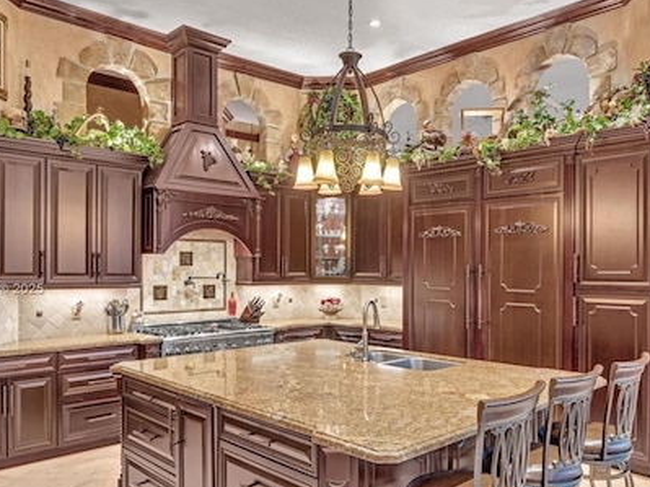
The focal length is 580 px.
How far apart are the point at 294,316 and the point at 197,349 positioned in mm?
1912

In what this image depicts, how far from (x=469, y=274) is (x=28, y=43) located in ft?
14.4

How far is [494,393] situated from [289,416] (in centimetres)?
106

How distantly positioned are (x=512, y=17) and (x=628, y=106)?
1630 millimetres

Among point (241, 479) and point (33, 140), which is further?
point (33, 140)

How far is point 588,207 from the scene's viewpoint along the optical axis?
14.7ft

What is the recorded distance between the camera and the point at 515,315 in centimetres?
491

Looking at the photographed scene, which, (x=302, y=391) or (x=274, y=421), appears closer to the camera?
(x=274, y=421)

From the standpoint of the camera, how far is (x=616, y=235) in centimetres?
431

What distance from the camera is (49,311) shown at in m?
5.31

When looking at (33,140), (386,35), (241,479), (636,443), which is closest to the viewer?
(241,479)

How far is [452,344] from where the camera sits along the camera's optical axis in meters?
5.37

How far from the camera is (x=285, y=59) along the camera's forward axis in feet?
21.7

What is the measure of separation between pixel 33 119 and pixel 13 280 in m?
1.33

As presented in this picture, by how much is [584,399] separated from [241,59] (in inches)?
215

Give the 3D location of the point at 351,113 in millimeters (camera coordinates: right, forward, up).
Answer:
(157, 3411, 746)

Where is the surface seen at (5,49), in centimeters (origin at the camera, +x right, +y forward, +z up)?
(-262, 506, 158)

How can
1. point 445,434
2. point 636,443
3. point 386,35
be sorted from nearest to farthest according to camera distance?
point 445,434, point 636,443, point 386,35

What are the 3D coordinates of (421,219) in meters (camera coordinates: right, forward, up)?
(0.97, 5.76, 0.24)

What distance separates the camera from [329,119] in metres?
3.13

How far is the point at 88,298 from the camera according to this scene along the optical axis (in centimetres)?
555

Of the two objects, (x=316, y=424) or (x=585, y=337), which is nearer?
(x=316, y=424)

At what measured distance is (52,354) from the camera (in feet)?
15.4
